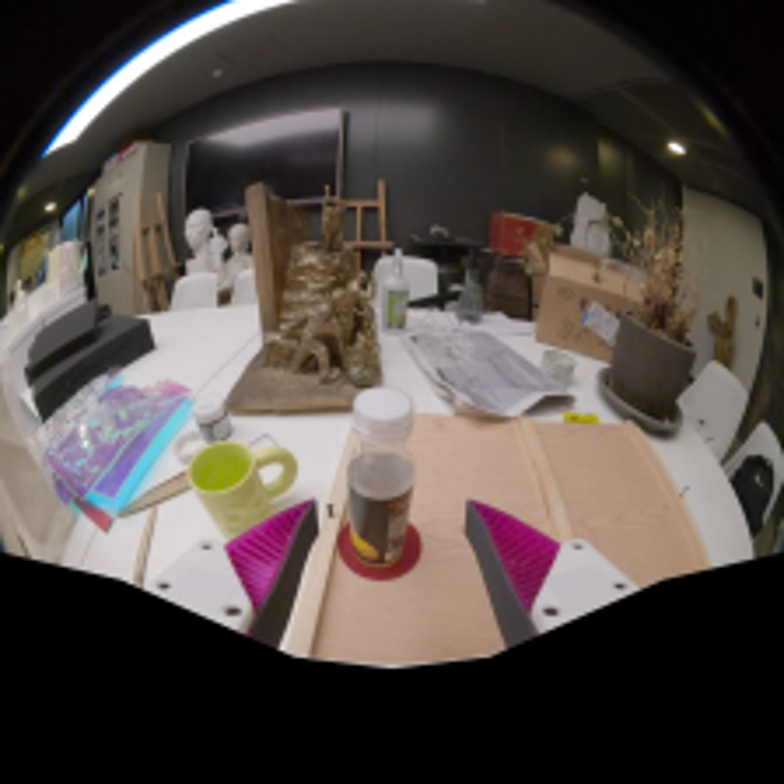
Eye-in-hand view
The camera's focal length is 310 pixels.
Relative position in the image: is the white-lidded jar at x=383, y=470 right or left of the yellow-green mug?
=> right
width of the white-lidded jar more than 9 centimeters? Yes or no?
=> no
